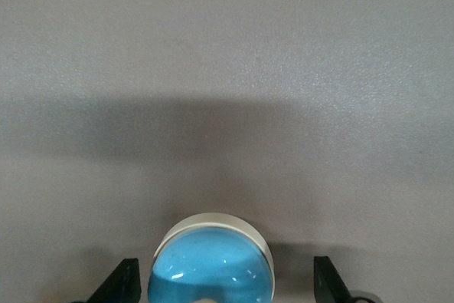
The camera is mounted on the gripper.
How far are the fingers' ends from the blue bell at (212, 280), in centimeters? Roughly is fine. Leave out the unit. 4
